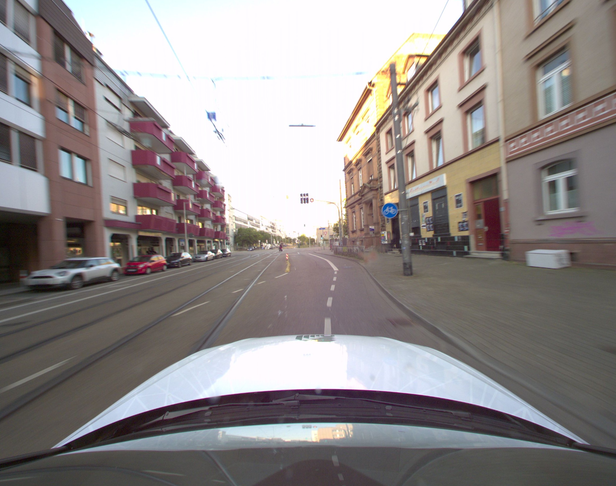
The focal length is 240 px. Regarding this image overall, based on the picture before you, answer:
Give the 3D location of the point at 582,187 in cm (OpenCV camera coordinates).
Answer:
(846, -168, 720)

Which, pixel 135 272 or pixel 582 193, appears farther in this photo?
pixel 135 272

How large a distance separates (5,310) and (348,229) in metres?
28.7

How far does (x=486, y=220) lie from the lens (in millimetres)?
10873

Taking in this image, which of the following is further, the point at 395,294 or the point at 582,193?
the point at 582,193

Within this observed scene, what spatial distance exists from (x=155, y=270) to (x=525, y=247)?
22.7m

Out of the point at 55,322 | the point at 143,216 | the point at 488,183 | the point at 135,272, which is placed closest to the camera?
the point at 55,322

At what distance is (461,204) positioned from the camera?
12087mm

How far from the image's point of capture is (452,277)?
7.96 meters

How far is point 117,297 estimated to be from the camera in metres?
8.73

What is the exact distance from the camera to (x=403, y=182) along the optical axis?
9145mm

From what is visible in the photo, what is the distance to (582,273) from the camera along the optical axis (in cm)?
667

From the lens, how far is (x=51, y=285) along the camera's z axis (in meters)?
11.1

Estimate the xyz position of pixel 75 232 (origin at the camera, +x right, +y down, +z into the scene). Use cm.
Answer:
(-1589, -72, 1658)

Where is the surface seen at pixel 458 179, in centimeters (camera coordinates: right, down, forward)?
(781, -323, 1218)

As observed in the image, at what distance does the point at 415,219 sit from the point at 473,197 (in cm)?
487

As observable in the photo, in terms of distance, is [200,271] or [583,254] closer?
[583,254]

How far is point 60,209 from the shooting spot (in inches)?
545

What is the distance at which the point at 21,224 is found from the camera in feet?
50.4

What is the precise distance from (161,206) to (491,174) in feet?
89.9

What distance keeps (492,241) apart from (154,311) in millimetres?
13241

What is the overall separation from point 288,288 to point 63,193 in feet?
50.1

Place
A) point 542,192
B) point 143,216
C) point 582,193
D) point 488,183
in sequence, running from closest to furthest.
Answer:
point 582,193
point 542,192
point 488,183
point 143,216
